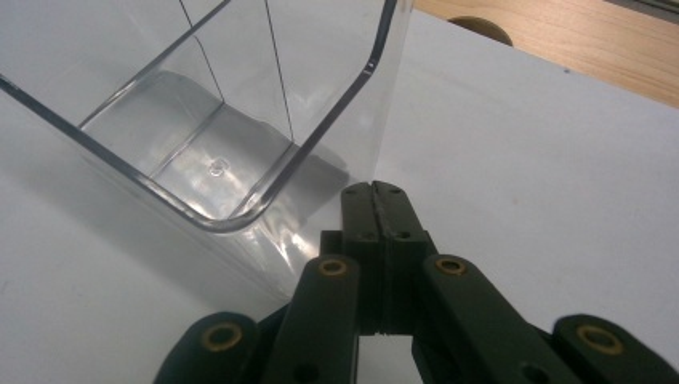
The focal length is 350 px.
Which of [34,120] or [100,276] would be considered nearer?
[100,276]

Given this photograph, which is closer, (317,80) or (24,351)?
(24,351)

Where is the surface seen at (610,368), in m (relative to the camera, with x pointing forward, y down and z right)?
(0.049, 0.025, 0.038)

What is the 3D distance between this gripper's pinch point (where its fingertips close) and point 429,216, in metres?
0.045

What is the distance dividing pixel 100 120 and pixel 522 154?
0.650ft

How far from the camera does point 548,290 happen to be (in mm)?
134

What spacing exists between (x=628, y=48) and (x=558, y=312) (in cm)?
18.5

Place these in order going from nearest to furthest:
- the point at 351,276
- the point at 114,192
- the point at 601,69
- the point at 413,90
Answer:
the point at 351,276, the point at 114,192, the point at 413,90, the point at 601,69

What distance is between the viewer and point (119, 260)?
0.137 metres

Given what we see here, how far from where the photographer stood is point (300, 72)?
0.181 m

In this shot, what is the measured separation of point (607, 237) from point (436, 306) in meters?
0.123

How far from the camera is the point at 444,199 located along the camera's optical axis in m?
0.149

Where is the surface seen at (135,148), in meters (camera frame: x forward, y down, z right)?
(0.157, -0.020, -0.092)

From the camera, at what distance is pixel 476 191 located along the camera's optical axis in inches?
5.96

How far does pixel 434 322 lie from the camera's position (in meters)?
0.065

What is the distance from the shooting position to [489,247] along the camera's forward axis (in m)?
0.141

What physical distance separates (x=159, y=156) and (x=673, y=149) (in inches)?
9.39

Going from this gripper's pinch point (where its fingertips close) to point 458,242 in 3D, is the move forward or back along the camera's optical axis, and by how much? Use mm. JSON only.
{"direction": "forward", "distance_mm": 29}

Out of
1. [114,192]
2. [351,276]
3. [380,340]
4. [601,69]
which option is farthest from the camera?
[601,69]

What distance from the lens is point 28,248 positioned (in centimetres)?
13.8

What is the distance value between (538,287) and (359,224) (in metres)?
0.092

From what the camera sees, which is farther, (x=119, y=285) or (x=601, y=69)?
(x=601, y=69)

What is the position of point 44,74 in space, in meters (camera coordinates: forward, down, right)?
(0.174, -0.059, -0.149)

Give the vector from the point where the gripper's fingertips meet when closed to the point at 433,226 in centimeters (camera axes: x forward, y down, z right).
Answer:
(3.2, 0.8, 3.0)

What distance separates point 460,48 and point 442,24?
0.020 m

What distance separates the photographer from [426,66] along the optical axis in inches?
7.15

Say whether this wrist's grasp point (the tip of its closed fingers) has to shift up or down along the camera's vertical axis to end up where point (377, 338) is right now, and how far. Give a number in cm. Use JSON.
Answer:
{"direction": "down", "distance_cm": 4.5}
